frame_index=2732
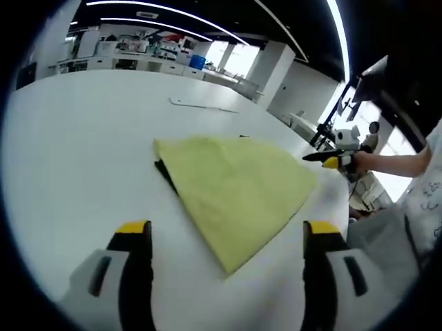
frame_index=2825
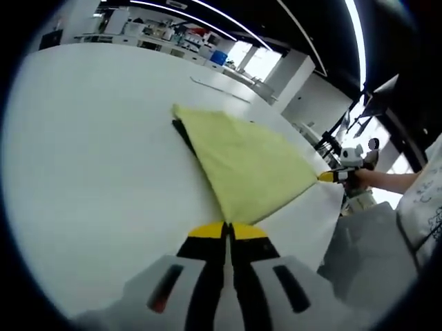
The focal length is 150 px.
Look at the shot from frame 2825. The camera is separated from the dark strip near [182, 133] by 7.6 inches.
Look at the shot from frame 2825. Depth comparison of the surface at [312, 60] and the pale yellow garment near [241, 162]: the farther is the surface at [312, 60].
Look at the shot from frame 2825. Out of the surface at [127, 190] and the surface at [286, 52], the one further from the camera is the surface at [286, 52].
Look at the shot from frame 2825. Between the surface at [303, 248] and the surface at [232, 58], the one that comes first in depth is the surface at [303, 248].
